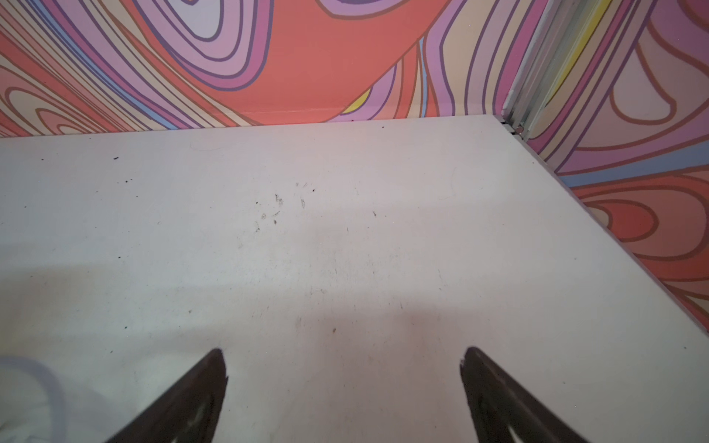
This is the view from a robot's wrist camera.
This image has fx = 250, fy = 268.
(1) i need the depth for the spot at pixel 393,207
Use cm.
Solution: 24.8
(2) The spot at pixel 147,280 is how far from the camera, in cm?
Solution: 20.1
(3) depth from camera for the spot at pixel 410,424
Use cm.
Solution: 13.7
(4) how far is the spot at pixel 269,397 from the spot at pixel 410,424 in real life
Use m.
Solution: 0.082
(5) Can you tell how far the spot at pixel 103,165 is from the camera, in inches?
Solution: 12.1
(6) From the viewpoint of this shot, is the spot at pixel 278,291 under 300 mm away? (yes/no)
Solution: Yes.
